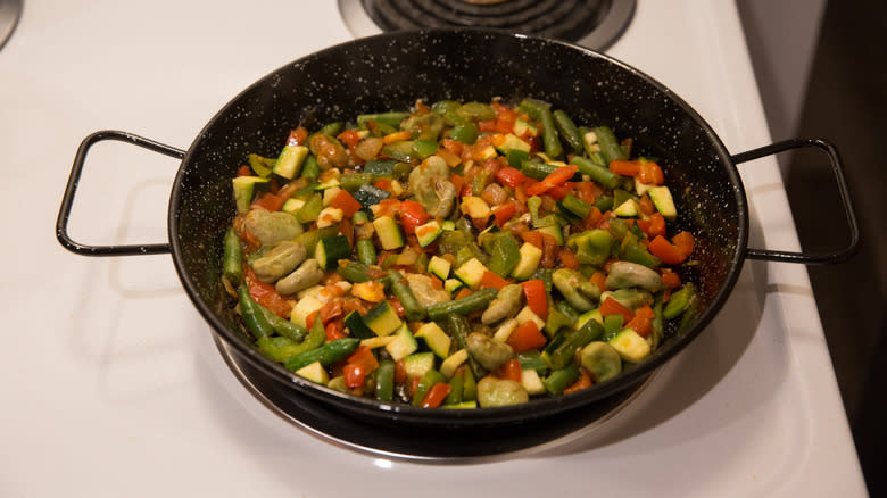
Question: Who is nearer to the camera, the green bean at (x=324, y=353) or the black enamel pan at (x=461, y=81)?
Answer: Closer: the green bean

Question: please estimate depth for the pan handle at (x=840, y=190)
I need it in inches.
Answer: It's about 22.4 in away.

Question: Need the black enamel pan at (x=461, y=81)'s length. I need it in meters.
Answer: 0.434 m end to end.

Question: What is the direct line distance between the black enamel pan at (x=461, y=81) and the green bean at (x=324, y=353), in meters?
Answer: Close to 0.214 m.

